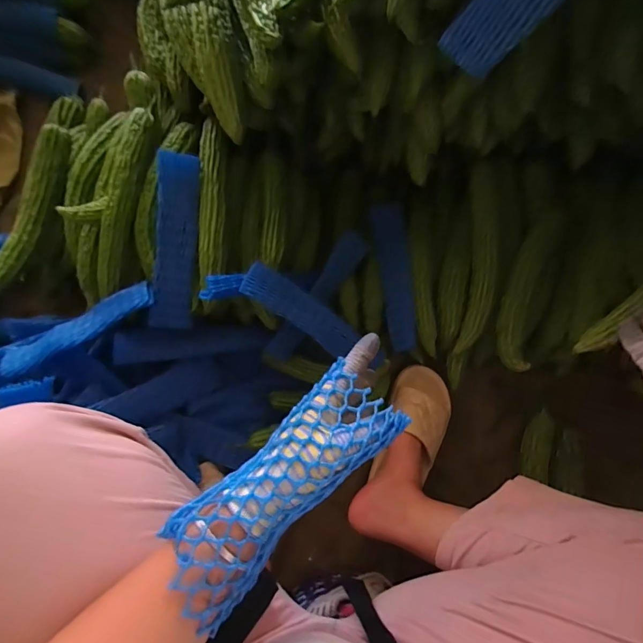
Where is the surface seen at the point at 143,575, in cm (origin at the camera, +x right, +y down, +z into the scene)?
(-13.1, 18.7, 28.2)

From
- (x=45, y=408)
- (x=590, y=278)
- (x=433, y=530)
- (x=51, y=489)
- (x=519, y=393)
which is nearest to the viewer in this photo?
(x=51, y=489)

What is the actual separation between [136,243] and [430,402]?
50.0cm

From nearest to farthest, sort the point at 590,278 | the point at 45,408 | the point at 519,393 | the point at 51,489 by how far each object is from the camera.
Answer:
the point at 51,489
the point at 45,408
the point at 590,278
the point at 519,393

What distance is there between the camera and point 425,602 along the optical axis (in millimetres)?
411

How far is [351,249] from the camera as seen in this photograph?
65.9 centimetres

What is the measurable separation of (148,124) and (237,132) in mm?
132

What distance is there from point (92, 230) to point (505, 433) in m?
0.719

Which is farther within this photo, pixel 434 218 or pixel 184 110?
pixel 434 218

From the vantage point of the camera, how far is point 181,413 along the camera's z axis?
0.618m

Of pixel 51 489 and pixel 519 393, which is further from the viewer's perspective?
pixel 519 393

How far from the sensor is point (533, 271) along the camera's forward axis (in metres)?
0.586

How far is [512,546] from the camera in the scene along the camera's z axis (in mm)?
428

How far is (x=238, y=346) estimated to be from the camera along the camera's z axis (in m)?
0.657

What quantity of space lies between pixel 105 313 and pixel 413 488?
49.5cm

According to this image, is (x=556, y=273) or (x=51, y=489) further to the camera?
(x=556, y=273)

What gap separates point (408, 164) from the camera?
608mm

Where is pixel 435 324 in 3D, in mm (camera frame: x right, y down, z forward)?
(183, 7, 645)

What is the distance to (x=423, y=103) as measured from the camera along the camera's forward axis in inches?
21.21

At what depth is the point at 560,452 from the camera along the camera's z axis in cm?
63.3

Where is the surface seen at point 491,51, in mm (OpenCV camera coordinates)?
(150, -238, 369)

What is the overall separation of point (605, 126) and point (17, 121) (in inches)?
38.45

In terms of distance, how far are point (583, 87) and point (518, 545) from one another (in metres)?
0.555
